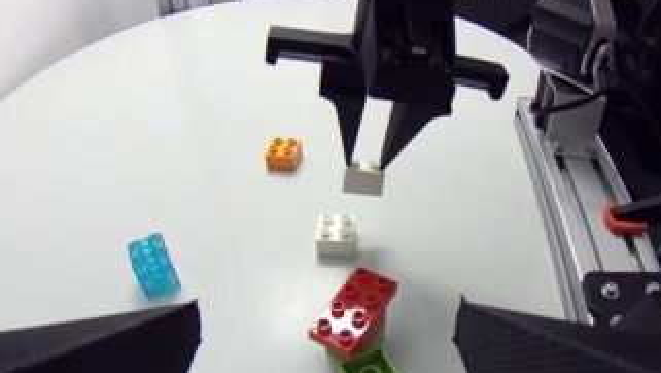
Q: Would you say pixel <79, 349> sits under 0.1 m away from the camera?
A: yes
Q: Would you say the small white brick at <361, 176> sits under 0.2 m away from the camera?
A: no
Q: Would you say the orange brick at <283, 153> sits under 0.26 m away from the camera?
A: no
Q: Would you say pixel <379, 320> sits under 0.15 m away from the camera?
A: no
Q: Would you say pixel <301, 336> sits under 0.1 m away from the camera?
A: no
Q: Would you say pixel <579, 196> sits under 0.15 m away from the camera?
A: no
